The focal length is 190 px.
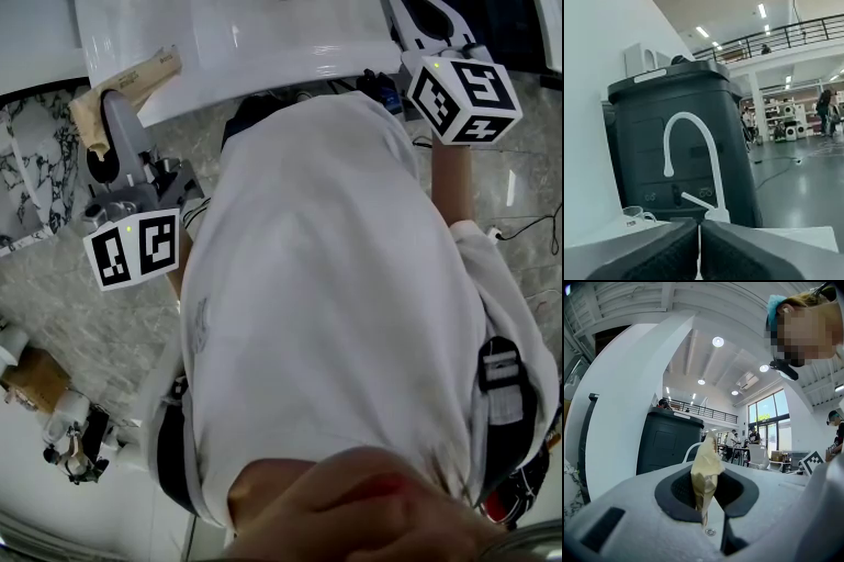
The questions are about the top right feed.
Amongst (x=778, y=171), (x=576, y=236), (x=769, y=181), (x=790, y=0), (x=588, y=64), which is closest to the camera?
(x=576, y=236)

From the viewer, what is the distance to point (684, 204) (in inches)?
27.64

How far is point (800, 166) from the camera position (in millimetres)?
2518

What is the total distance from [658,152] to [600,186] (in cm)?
26.5

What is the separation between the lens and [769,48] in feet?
15.821

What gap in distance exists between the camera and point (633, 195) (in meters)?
0.762

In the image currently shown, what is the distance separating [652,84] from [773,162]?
275.6 cm

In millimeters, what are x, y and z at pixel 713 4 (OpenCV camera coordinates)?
(321, -4158, 4905)

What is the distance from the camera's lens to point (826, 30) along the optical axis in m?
4.129

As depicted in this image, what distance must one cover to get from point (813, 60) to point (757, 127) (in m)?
2.486

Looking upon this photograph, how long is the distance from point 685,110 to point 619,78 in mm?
1578

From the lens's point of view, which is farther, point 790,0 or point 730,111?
point 790,0

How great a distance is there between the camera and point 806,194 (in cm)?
172.5

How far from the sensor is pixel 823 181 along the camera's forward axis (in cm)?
189.2

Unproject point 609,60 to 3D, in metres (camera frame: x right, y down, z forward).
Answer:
(-1.015, -0.838, 1.755)

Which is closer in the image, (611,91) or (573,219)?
(573,219)

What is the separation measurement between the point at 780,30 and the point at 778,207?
17.210ft

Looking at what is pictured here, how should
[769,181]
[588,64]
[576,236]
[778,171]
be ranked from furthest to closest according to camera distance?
[778,171]
[769,181]
[588,64]
[576,236]

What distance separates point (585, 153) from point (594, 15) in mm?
604

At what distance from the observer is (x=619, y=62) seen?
6.206 ft

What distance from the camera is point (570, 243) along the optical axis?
1.755 ft

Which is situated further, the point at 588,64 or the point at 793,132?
the point at 793,132

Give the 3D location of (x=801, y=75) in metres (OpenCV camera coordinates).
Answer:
(2.975, -1.926, 5.113)
